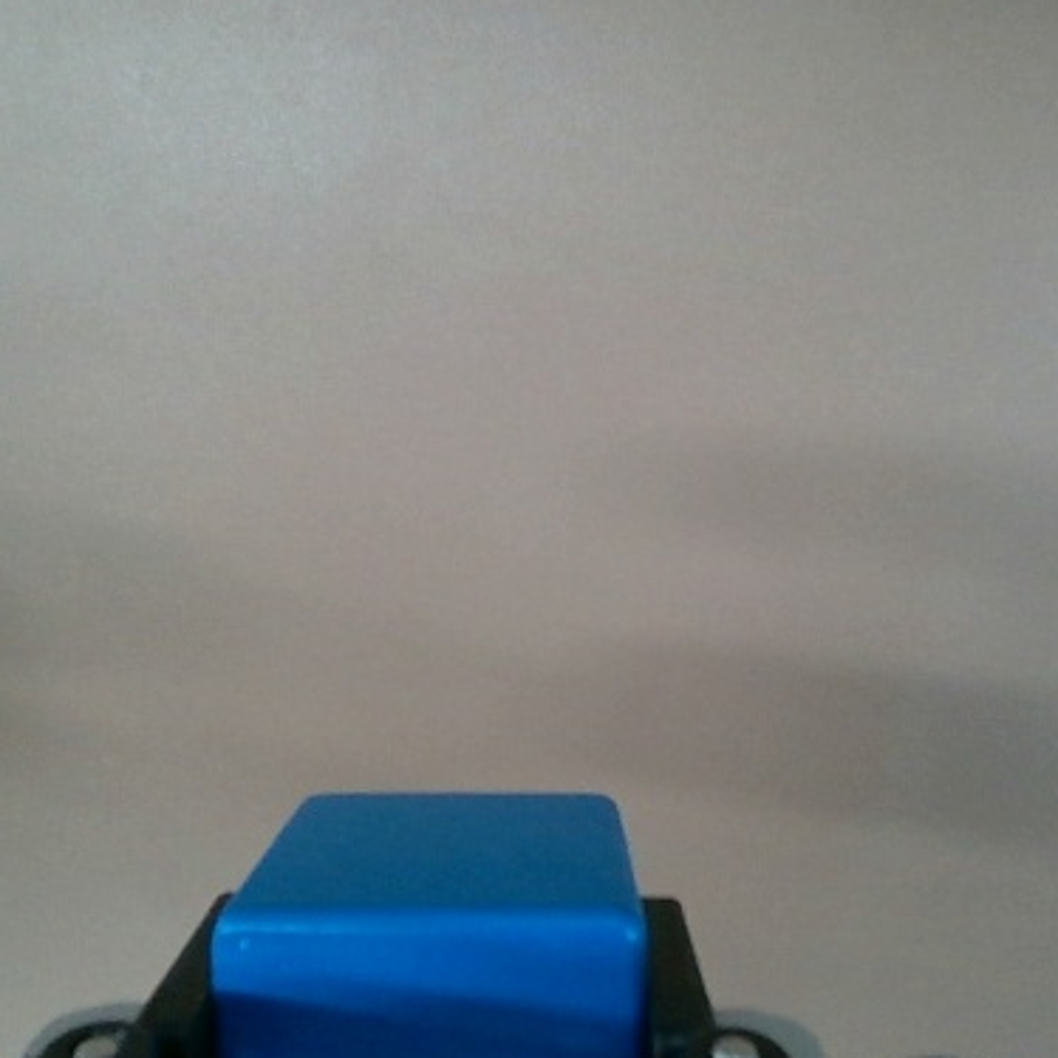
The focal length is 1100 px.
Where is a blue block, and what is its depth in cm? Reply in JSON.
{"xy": [428, 957], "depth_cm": 12.5}
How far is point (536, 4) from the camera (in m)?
0.351
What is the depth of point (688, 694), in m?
0.403
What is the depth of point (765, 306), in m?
0.367
